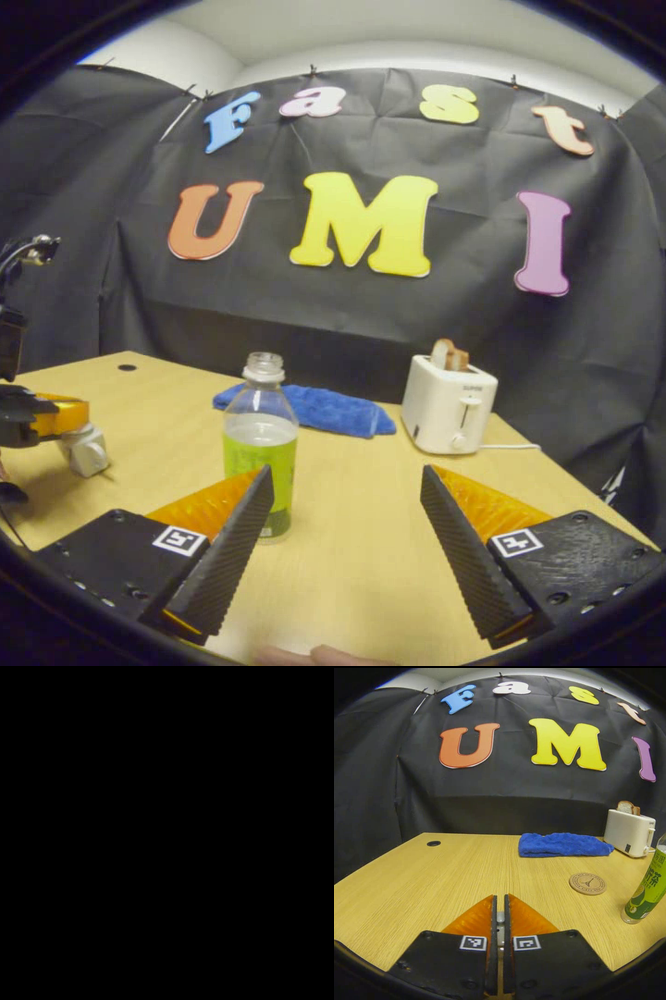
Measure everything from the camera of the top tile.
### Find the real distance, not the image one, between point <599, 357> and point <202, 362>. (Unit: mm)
1071 mm

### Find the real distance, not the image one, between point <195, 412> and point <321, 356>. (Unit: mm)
338 mm

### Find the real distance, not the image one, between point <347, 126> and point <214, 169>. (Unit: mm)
471 mm

